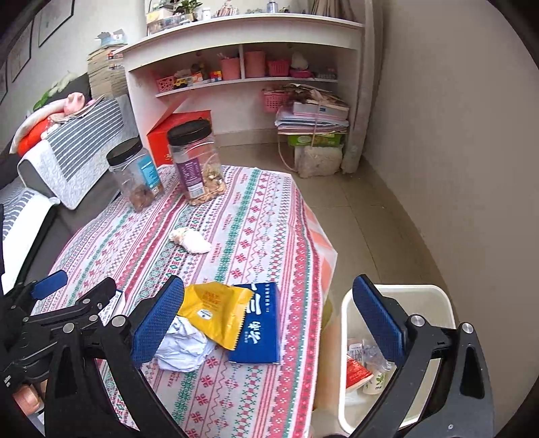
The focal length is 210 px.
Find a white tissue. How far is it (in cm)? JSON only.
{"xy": [188, 238], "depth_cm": 34.7}
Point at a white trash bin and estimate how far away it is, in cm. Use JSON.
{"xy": [427, 300], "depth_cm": 27.4}
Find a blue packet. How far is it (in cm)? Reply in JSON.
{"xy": [257, 345], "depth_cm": 20.3}
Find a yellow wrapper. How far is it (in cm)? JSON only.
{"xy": [214, 308], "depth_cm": 24.7}
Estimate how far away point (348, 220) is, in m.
0.767
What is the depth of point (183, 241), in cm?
34.7
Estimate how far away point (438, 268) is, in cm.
47.4
